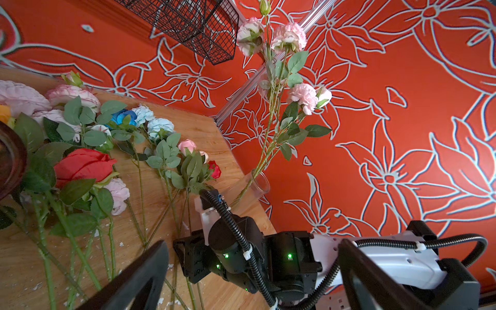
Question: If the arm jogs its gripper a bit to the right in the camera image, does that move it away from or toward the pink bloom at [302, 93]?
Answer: Toward.

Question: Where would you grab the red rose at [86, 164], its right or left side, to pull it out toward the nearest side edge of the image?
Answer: Left.

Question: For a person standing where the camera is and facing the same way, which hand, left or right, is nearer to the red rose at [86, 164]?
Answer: Left.

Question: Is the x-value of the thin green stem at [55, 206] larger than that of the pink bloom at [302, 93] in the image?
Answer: No.

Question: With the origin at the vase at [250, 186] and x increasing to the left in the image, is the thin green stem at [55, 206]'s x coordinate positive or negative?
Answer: Positive.

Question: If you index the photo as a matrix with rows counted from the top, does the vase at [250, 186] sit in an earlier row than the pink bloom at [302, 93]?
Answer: No.

